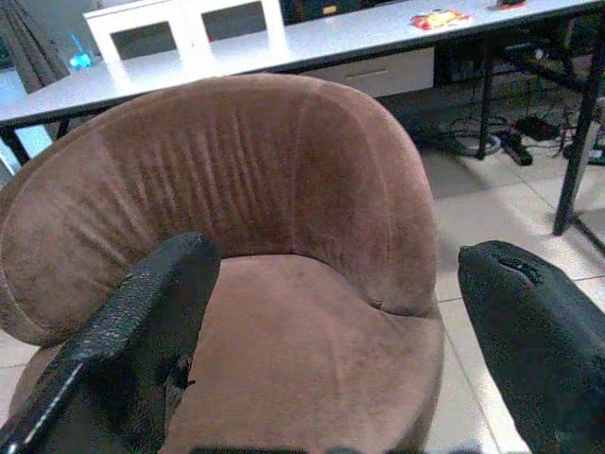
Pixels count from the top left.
(1) distance from camera to the surface at x=27, y=388? No need to be exact.
Solution: 695 millimetres
(2) Distance of the surface at x=48, y=286 from the lens? No need to be exact.
Solution: 728 millimetres
(3) Tell me which of the surface at x=261, y=157 and the surface at x=157, y=425 is more distant from the lens.
Solution: the surface at x=261, y=157
(4) Tell me the distance from the viewpoint to the surface at x=174, y=141. No need to be exact.
Solution: 817 millimetres
(5) For the log: distance between the surface at x=157, y=425 and the surface at x=398, y=283? No need to be exact.
Solution: 596 millimetres
(6) Depth reading at the surface at x=530, y=402? No need to be exact.
Solution: 72 millimetres
(7) Depth reading at the surface at x=398, y=283? No need to be exact.
Solution: 636 millimetres
